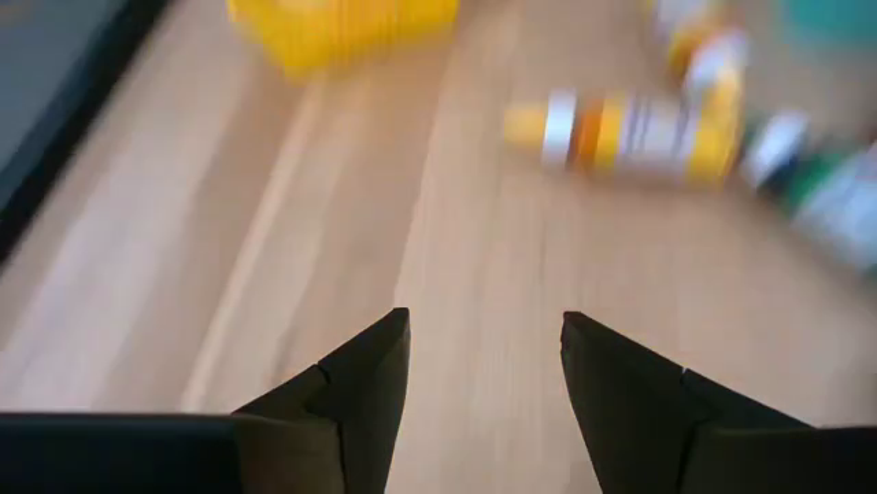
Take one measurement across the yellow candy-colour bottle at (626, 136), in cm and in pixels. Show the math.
Physical size: about 11.7 cm
Opposite edges: (506, 123), (737, 148)
Size in the image = sqrt((737 - 506)^2 + (148 - 123)^2) = 232 px
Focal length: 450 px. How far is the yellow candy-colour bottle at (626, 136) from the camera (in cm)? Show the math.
Depth = focal length * physical size / size in the image = 450 * 11.7 / 232 = 22.7 cm
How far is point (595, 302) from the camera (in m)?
0.221
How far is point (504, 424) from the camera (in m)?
0.200
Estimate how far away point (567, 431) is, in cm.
19.7
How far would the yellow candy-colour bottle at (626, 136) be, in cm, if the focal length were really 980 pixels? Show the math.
Depth = focal length * physical size / size in the image = 980 * 11.7 / 232 = 49.4 cm
